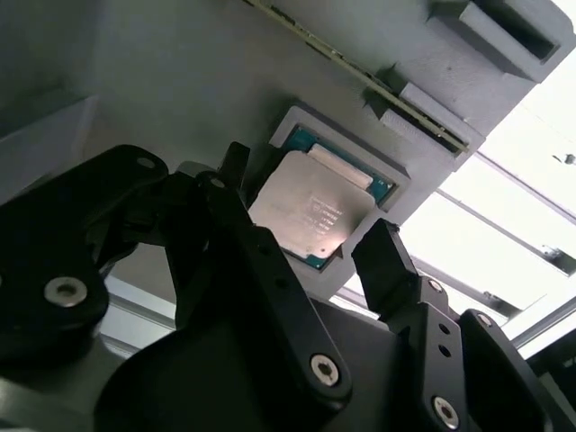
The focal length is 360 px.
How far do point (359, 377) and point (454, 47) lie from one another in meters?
0.117

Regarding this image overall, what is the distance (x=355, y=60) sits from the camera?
13.1 centimetres

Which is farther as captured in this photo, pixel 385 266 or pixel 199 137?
pixel 199 137

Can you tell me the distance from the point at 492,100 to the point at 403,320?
9.5 centimetres

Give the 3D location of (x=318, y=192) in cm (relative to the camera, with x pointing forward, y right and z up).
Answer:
(14.4, 1.3, 0.9)

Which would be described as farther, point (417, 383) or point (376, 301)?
point (376, 301)

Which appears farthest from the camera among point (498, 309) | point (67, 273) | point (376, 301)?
point (498, 309)

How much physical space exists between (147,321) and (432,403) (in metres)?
0.195

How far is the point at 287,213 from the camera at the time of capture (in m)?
0.151

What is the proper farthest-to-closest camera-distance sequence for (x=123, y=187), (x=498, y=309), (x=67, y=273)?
(x=498, y=309)
(x=123, y=187)
(x=67, y=273)

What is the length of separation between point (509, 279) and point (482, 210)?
0.050m

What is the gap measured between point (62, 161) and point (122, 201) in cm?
8.8

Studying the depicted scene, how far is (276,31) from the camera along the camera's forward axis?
12.8 centimetres

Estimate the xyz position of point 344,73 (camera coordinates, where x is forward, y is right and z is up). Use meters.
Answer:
(0.134, 0.022, 0.053)

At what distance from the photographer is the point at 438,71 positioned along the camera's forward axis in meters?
0.131

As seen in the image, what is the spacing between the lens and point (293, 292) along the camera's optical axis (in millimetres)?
77

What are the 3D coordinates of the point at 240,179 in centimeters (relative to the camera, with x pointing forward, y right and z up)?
(12.3, -1.6, 1.2)

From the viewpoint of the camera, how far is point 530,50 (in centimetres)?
10.8

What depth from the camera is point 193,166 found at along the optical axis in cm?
12.2

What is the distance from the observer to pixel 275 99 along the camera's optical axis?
140 millimetres

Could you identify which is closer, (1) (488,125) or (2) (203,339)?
(2) (203,339)

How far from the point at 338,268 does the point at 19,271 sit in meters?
0.145

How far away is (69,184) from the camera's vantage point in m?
0.081
